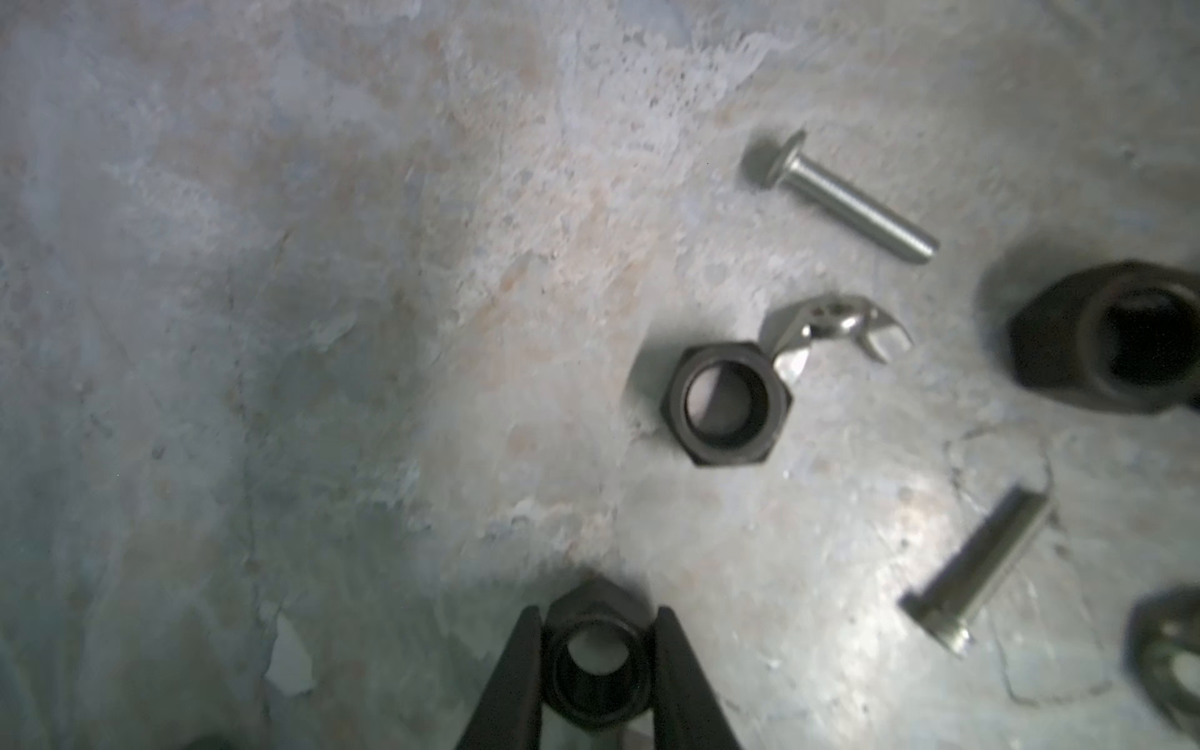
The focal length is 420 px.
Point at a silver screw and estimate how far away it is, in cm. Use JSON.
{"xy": [973, 565], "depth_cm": 8.9}
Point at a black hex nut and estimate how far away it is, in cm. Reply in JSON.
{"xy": [587, 600], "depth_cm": 8.6}
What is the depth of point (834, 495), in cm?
9.4
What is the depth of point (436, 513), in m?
0.109
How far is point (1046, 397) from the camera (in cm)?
8.5
